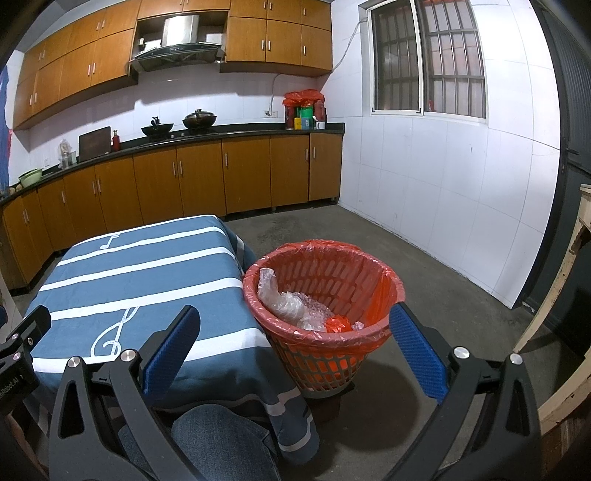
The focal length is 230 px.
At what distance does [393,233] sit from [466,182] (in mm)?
777

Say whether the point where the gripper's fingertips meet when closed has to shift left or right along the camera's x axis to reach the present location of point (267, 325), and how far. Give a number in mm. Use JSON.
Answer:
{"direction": "left", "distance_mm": 41}

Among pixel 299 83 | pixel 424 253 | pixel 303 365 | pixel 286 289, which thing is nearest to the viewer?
pixel 303 365

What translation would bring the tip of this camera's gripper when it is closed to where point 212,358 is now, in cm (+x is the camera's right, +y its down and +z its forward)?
(-10.6, 11.3, 12.1)

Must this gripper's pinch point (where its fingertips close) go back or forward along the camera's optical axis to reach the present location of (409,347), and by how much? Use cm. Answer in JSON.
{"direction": "back", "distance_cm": 4.2}

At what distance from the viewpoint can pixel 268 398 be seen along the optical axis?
0.896 ft

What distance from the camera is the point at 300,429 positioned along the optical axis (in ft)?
1.038

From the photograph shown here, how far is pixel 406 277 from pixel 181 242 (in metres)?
1.188

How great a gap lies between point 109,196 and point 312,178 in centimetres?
184.2

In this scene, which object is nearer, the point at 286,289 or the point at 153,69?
the point at 286,289

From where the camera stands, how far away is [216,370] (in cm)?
24.3

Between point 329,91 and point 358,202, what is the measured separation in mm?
1254

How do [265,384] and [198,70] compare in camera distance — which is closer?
[265,384]

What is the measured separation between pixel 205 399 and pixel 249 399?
0.067 meters

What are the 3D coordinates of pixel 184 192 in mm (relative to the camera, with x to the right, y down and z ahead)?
(-905, -392, 1675)

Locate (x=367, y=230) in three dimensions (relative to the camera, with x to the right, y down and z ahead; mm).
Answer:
(589, -83, 1794)

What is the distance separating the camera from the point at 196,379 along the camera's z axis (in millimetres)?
229

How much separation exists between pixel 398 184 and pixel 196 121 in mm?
1719

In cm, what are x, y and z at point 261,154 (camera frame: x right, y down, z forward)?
(-28.7, -73.1, 181.9)

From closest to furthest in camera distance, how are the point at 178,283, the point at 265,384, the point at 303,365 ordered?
the point at 265,384 → the point at 303,365 → the point at 178,283

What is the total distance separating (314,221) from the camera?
197.0 cm

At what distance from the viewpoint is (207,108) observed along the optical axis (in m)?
1.902

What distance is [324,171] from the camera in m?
2.137

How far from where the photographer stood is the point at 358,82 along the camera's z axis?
5.376ft

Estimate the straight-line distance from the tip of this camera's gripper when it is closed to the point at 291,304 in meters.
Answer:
0.276

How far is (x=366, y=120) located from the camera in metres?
1.717

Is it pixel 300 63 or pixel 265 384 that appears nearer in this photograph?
pixel 265 384
